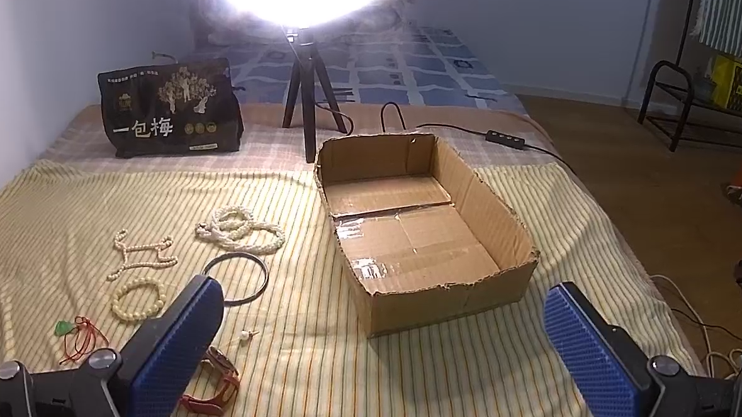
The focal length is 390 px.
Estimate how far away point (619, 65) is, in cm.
186.3
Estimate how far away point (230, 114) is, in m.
0.566
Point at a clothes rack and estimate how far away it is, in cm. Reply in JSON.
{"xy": [662, 124], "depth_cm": 174.2}
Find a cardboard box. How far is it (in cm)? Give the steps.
Pixel: (432, 246)
Opposite edges: (339, 245), (497, 197)
Size in the image = √((497 − 339)² + (245 − 197)²) = 165 px
True size ≈ 18.1 cm
Depth = focal length × true size ÷ size in the image = 390 × 18.1 ÷ 165 = 42.8 cm
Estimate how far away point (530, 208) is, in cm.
48.9
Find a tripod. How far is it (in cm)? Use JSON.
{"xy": [309, 65], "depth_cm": 56.7}
